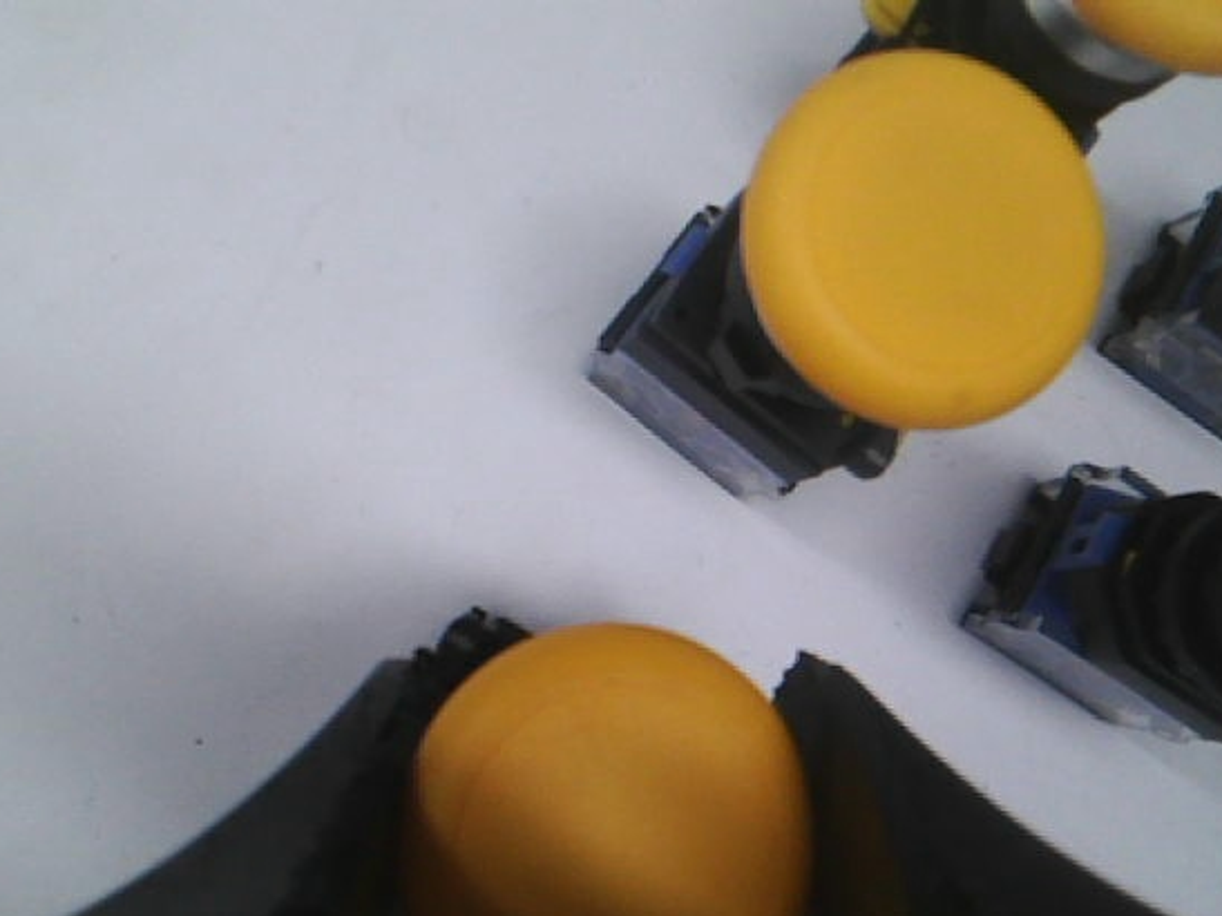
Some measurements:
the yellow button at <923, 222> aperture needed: 3.7 centimetres.
